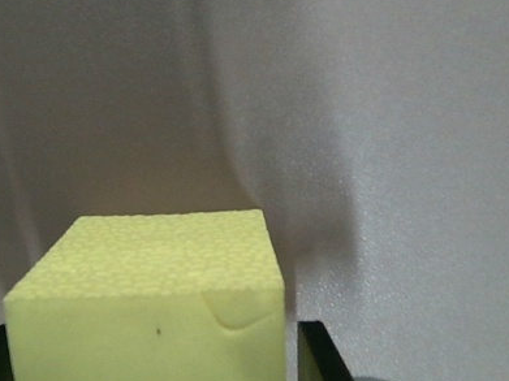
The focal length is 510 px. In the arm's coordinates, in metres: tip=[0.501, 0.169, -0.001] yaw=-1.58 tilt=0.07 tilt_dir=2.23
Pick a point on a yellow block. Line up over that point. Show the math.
Yellow block: pixel (146, 354)
Where the gripper would land: (164, 323)
Offset right in the picture ≈ 0.004 m
Offset up in the picture ≈ 0.026 m, ignoring height (the point only appears below the landing spot because of the viewpoint)
Picture right, in the arm's axes = (cos(yaw), sin(yaw)) = (cos(-1.58), sin(-1.58)) = (-0.009, -1.000)
Picture up, in the arm's axes = (-sin(yaw), cos(yaw)) = (1.000, -0.009)
Move = offset right * picture right + offset up * picture up = 0.004 * (-0.009, -1.000) + 0.026 * (1.000, -0.009) = (0.026, -0.004) m
New position = tip + move = (0.501, 0.169) + (0.026, -0.004) = (0.527, 0.165) m
Length of the move = sqrt(0.026^2 + (-0.004)^2) = 0.026 m
Already lined up (within 0.02 m)? 0.026 >= 0.02, so no
